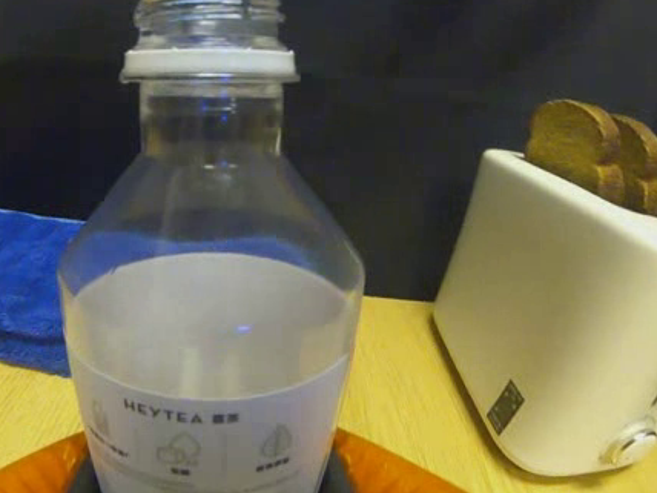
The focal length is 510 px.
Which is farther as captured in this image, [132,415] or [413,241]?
[413,241]

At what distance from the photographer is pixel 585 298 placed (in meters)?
0.203

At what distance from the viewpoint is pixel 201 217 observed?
3.01 inches

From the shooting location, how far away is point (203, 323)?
0.232 feet

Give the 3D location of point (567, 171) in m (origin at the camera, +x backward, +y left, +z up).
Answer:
(-0.260, -0.144, 0.047)

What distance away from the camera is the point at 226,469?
77mm

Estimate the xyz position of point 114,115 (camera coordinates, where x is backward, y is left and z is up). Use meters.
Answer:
(-0.323, 0.155, 0.111)

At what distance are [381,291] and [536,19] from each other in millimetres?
304

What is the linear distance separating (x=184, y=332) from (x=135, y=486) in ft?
0.143

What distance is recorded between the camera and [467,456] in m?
0.245

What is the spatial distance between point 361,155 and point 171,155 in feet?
1.002

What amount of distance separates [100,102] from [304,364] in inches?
12.65

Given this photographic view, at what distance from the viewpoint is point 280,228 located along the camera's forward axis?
0.265 ft

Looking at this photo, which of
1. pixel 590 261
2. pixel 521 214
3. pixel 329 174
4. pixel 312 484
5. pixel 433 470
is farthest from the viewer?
pixel 329 174

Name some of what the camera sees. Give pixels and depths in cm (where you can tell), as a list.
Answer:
- white toaster (593, 337): 19.6 cm
- clear water bottle (211, 337)

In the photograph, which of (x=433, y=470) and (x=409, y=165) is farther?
(x=409, y=165)

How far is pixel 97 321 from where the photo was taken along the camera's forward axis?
7.2 centimetres

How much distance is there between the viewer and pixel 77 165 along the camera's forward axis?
0.335 metres
